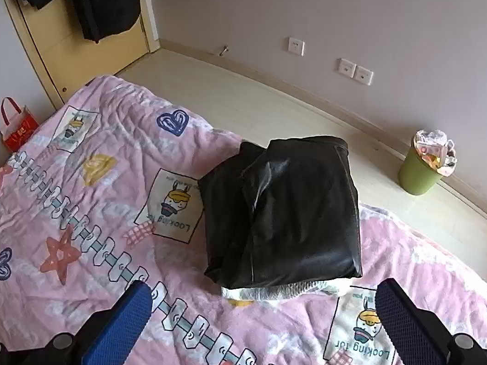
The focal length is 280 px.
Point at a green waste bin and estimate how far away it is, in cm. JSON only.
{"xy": [422, 173], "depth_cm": 117.1}
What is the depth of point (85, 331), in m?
0.080
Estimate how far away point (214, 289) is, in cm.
62.5
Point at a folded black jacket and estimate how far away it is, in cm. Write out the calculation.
Location: (284, 215)
Endpoints: (205, 224), (359, 212)
Apparent size = √((359 − 205)² + (224 − 212)²) = 154 px
Actual size ≈ 33.9 cm
Distance from the camera = focal length × actual size / apparent size = 280 × 33.9 / 154 = 61.6 cm
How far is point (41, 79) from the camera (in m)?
1.282
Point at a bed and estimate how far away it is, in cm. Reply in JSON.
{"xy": [27, 230], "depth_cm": 67.6}
